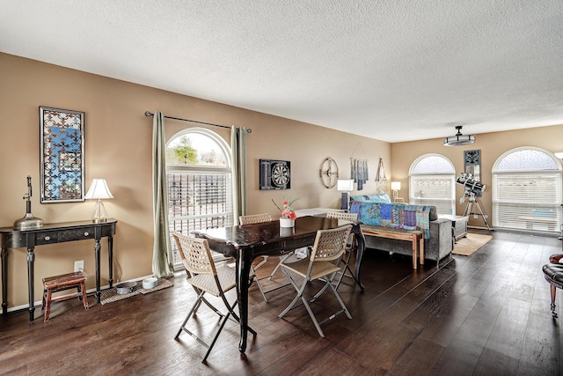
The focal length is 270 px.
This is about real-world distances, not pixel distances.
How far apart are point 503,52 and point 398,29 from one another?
1374 millimetres

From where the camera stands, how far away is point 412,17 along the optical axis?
2.29m

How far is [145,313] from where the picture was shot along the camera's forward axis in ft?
9.34

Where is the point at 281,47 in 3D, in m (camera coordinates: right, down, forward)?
(0.00, -1.45, 2.81)

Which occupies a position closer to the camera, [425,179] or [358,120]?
[358,120]

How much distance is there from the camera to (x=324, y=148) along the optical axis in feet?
22.5

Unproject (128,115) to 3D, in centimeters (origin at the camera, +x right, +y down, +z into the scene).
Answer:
(-207, -98, 369)

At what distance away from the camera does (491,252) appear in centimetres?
512

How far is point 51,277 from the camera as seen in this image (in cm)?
295

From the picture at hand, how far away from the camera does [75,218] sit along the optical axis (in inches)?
130

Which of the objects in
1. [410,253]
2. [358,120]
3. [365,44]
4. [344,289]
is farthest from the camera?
[358,120]

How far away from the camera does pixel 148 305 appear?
9.95 ft

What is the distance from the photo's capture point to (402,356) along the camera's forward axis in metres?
2.10

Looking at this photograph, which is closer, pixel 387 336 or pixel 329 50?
pixel 387 336

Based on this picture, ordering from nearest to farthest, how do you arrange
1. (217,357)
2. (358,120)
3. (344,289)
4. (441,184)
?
1. (217,357)
2. (344,289)
3. (358,120)
4. (441,184)

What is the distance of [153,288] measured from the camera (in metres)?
3.48

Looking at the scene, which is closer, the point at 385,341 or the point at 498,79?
the point at 385,341

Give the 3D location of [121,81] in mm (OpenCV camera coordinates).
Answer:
(-2131, -1421, 3633)

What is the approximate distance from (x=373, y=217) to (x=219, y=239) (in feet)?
11.4

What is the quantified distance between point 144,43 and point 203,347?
289cm

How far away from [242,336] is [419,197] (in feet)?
27.7

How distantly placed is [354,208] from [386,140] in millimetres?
4626

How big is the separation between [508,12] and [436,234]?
3.11 m
